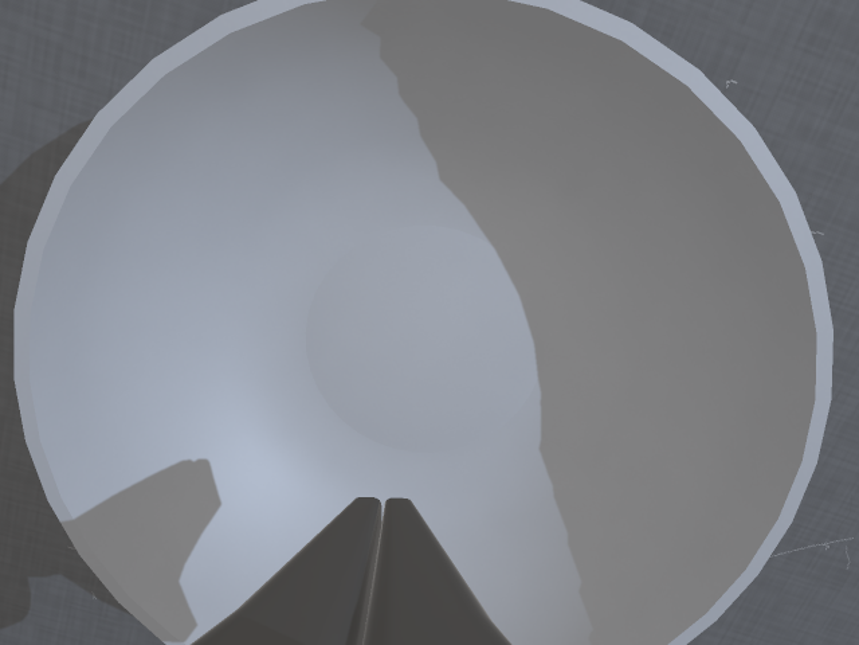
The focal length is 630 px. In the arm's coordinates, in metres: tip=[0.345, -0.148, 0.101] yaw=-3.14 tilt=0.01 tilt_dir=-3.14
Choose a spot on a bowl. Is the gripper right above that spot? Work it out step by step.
Bowl: at (426, 317)
Going straight down, the gripper lands at: (404, 383)
Error right in the picture ≈ 0.006 m
Error up in the picture ≈ 0.018 m
Picture right, in the arm's axes = (cos(yaw), sin(yaw)) = (cos(-3.14), sin(-3.14)) = (-1.000, -0.002)
Picture up, in the arm's axes = (-sin(yaw), cos(yaw)) = (0.002, -1.000)
Move = error right · picture right + error up · picture up = 0.006 · (-1.000, -0.002) + 0.018 · (0.002, -1.000) = (-0.006, -0.018) m
Goal = tip + move = (0.345, -0.148) + (-0.006, -0.018) = (0.339, -0.166) m
Length of the move = √((-0.006)² + (-0.018)²) = 0.019 m
Lined up (within 0.02 m)? 0.019 < 0.02, so yes
